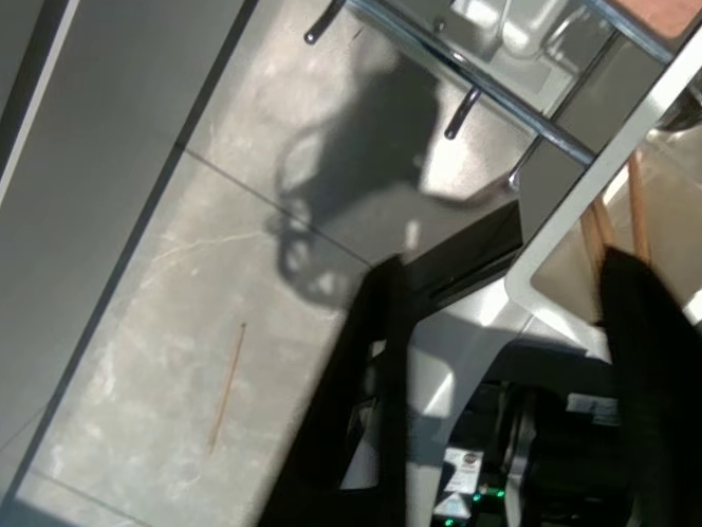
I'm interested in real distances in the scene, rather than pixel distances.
Question: How much is the distance from the point at 303,210 to the point at 547,465?
Answer: Roughly 44.9 centimeters

Question: depth from camera for the thin wooden stick at pixel 227,386
Answer: Roughly 105.7 centimeters

Question: Tell me the distance from the camera to the chopsticks at pixel 633,212.
Answer: Roughly 30.6 centimeters

Question: Which has the lower depth value, the point at 303,210 or the point at 145,410?
Answer: The point at 303,210

